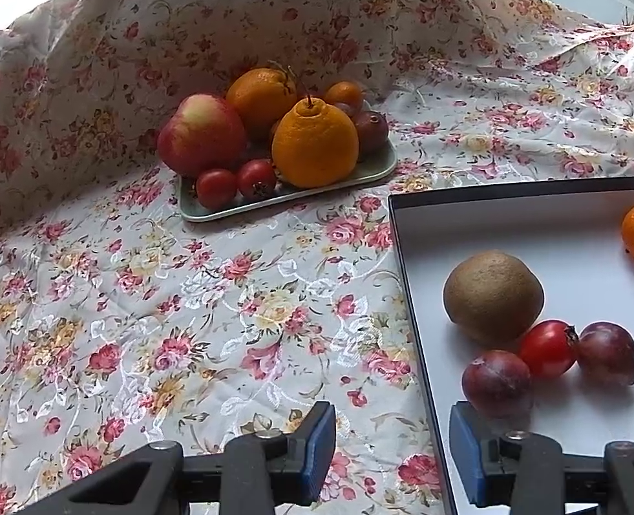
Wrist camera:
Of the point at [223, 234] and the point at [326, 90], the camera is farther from the point at [326, 90].
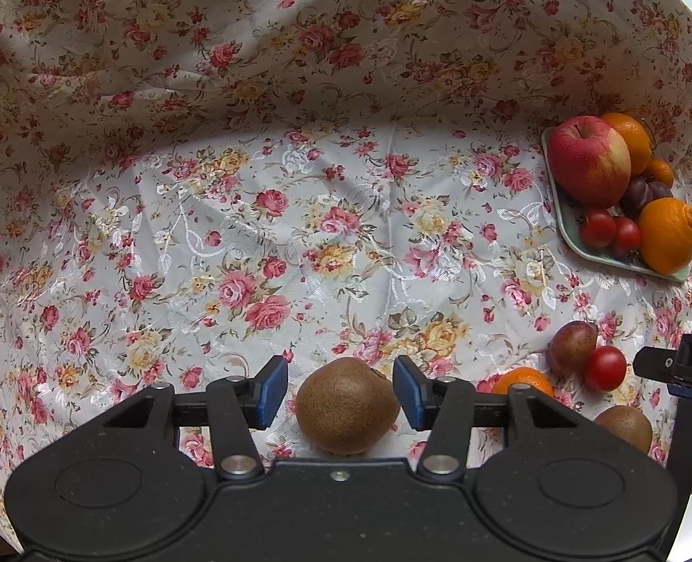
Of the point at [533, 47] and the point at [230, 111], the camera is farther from the point at [230, 111].
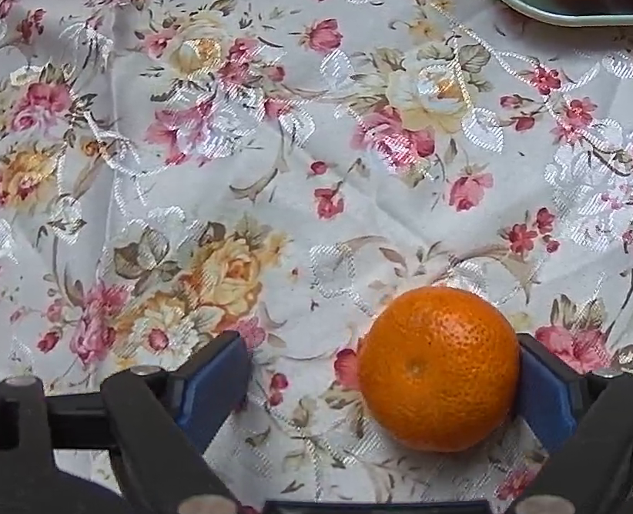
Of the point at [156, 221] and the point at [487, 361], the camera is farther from the point at [156, 221].
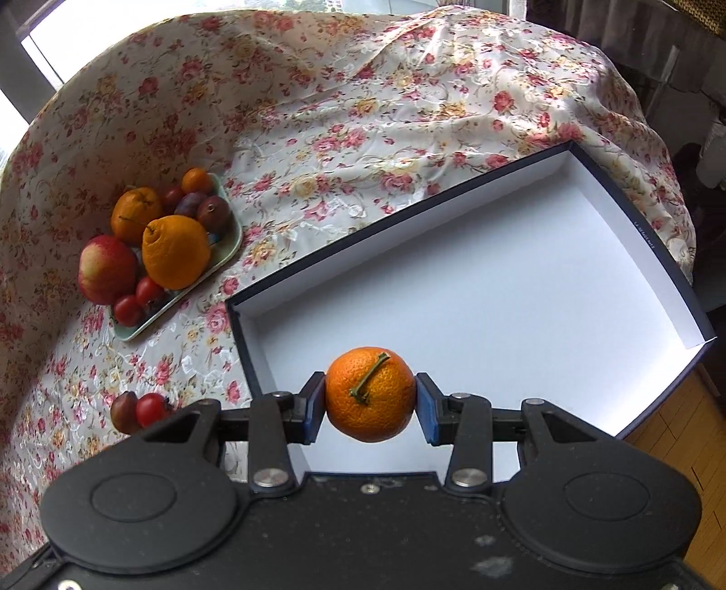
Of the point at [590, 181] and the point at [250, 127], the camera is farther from the point at [250, 127].
